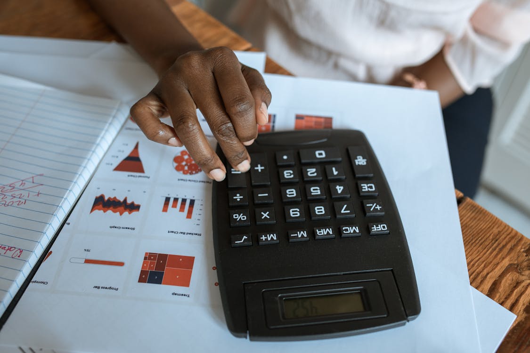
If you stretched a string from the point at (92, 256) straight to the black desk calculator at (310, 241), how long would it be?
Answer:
17.6 centimeters
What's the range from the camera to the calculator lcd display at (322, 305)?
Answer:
41.7 centimeters
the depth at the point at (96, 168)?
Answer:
50.0 centimeters
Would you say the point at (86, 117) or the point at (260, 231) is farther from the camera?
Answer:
the point at (86, 117)
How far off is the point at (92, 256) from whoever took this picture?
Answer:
44.5 centimeters
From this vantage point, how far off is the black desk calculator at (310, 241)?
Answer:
44.2 centimeters
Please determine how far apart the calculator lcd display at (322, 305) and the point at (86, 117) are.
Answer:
28.2 centimeters
